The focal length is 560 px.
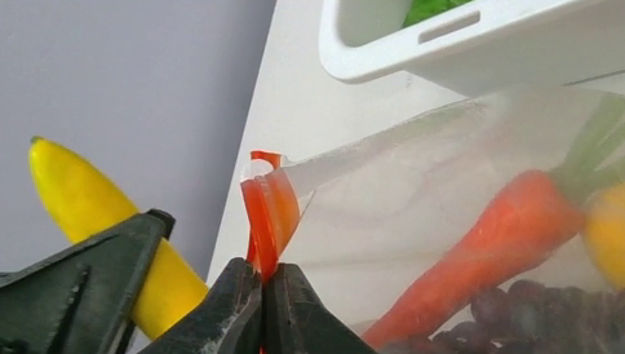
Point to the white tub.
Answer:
[570, 23]

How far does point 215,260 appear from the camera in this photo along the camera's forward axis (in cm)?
70.1

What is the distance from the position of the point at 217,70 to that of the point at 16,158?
277 mm

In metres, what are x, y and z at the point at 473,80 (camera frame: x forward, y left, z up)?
(0.395, -0.109, 0.066)

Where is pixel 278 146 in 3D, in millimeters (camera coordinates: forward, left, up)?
(654, 41, 35)

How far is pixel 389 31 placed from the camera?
0.412m

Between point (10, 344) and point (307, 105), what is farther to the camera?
point (307, 105)

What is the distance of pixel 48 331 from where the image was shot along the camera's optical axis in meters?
0.223

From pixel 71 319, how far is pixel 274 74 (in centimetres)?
52.0

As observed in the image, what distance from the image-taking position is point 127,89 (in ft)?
2.170

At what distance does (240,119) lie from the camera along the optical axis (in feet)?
2.500

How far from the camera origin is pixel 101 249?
23.1cm

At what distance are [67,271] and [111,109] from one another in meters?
0.459

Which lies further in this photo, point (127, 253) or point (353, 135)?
point (353, 135)

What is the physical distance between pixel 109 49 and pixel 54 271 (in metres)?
0.478

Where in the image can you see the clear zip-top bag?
(453,199)

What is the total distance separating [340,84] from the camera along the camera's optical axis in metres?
0.600

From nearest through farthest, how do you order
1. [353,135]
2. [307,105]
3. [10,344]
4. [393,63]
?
[10,344] < [393,63] < [353,135] < [307,105]

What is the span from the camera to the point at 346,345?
0.290ft
